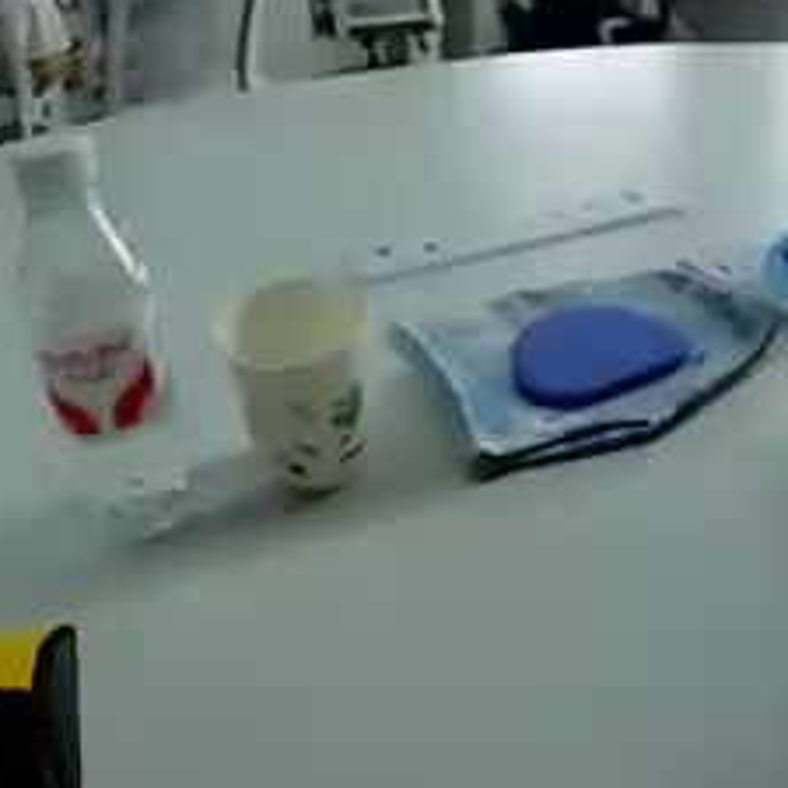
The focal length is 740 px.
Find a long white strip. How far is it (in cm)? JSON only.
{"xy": [527, 232], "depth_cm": 56.7}
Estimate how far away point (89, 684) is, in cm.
23.9
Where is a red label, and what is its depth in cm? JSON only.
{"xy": [99, 397], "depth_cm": 26.3}
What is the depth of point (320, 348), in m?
0.33
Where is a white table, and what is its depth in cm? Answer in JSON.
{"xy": [404, 611], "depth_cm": 27.7}
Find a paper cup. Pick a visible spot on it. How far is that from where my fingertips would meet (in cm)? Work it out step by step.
Where the fingertips would meet: pixel (426, 602), depth ~ 12.4 cm
Paper cup: pixel (299, 383), depth ~ 29.3 cm
Ahead = object depth - fingertip depth = 29.3 - 12.4 = 16.9 cm
Right of the fingertips ~ -5.4 cm
Down from the fingertips ~ -2.4 cm
Total distance = sqrt(ahead**2 + right**2 + down**2) = sqrt(16.9**2 + (-5.4)**2 + (-2.4)**2) = 17.9 cm
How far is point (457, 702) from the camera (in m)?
0.24
